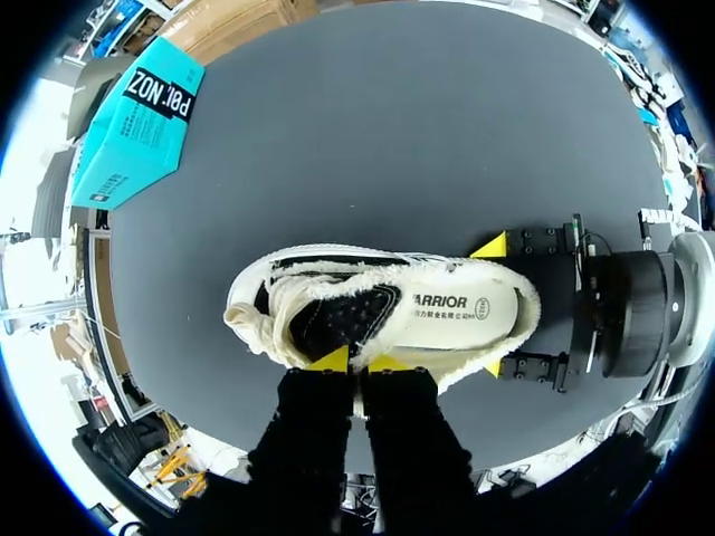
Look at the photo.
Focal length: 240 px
- Which one is closer to the lens, the spot at (491, 308) or the spot at (358, 438), in this image? Answer in a sentence.
- The spot at (491, 308) sits closer.
- The spot at (498, 111) — depth? Measure in centimeters. Tell me briefly.
- Close to 17.8 centimetres.
- Is it the case that the spot at (379, 113) is closer to the camera than the spot at (173, 198)? Return a boolean.
- True
- What depth would a depth sensor at the camera report for the spot at (332, 199)? Measure in centimeters. Tell me briefly.
- Maybe 21.4 centimetres.
- What's the spatial distance between the spot at (379, 113) and the spot at (173, 198)? Measure in centimeters. Tell me briefly.
- Approximately 30.9 centimetres.
